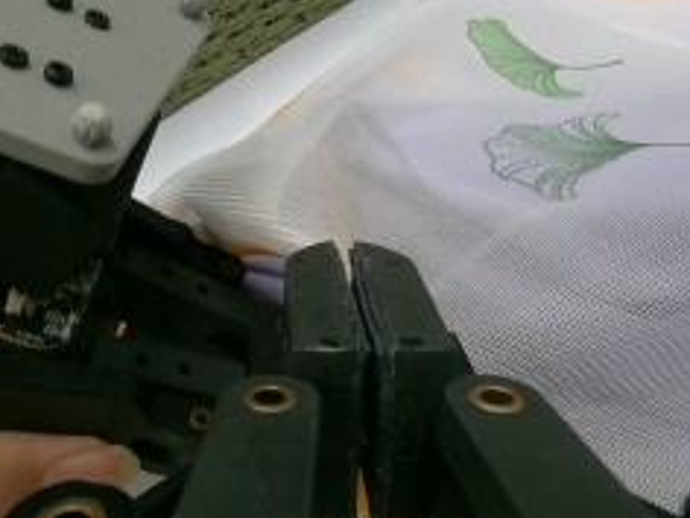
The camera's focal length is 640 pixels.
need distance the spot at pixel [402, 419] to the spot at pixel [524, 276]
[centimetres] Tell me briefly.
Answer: Roughly 13 cm.
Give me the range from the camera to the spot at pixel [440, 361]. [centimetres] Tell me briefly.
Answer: 8 cm from the camera.
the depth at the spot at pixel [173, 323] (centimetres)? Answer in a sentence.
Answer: That's 16 cm.
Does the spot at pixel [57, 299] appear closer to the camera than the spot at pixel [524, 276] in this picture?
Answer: yes
